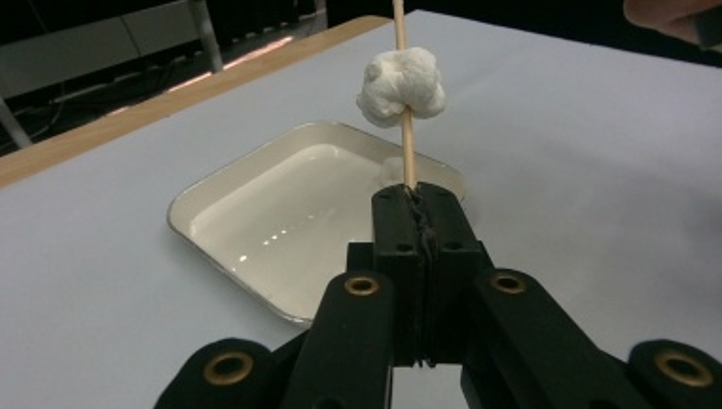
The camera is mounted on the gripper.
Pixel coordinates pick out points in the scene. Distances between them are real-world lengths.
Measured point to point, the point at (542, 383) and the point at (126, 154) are 36.6 centimetres apart.
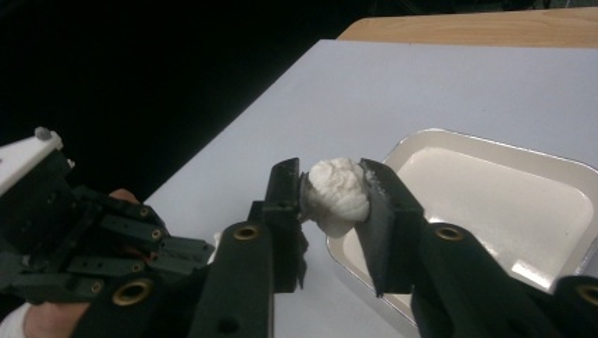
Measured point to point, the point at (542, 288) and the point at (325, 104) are 30.8 centimetres apart.
